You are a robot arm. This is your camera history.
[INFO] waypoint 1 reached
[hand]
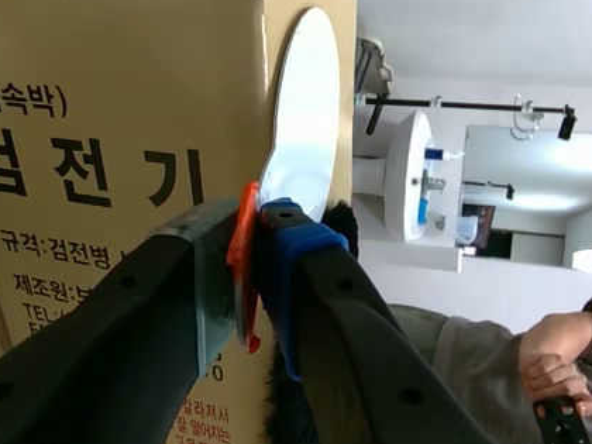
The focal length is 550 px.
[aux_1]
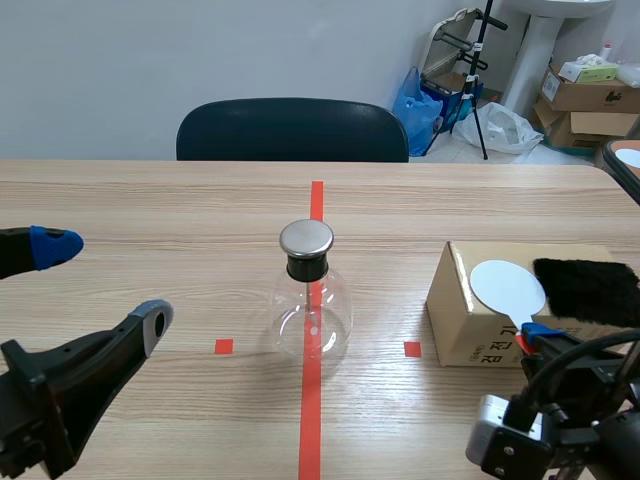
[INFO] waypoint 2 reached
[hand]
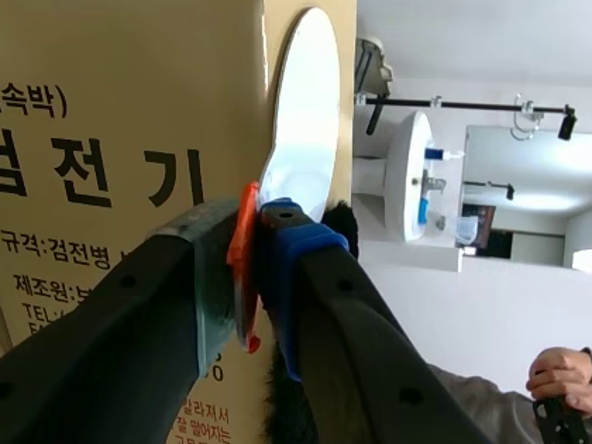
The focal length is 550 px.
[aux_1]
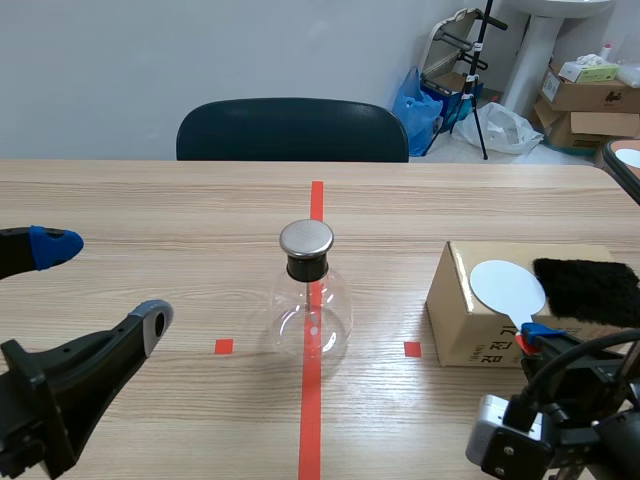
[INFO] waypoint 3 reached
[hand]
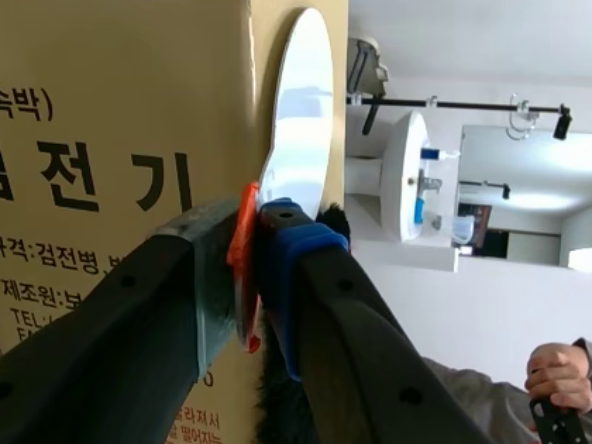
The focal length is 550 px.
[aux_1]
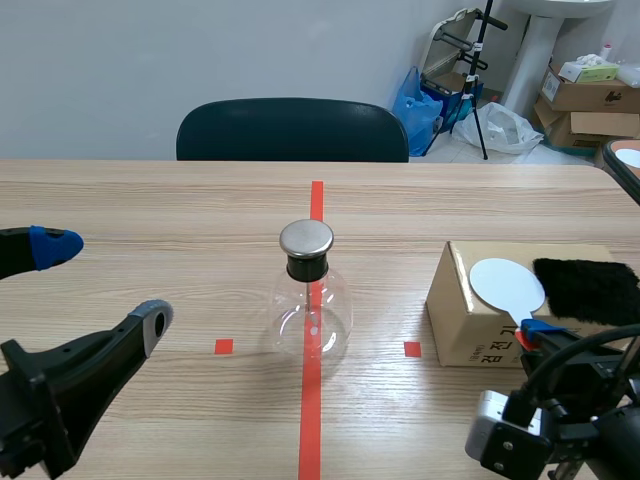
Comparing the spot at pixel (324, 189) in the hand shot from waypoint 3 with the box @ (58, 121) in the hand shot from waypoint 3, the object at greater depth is the spot at pixel (324, 189) in the hand shot from waypoint 3.
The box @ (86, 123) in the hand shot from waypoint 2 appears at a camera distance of 14 cm.
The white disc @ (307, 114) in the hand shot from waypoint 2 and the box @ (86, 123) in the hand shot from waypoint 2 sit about 6 cm from each other.
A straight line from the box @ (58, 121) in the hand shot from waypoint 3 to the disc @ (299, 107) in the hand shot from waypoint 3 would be 6 cm long.
